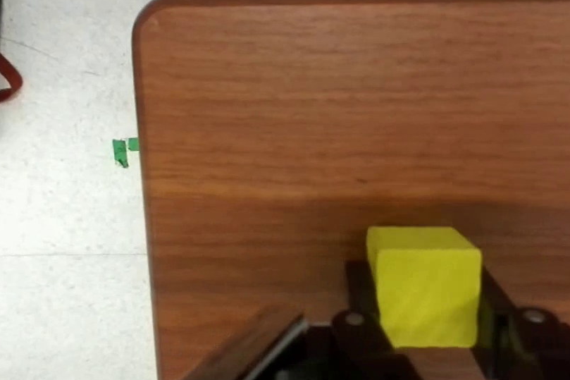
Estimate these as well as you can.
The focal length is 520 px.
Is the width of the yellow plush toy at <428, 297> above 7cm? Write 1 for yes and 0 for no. 0
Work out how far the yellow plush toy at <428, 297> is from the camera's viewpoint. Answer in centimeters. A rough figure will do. 14cm.
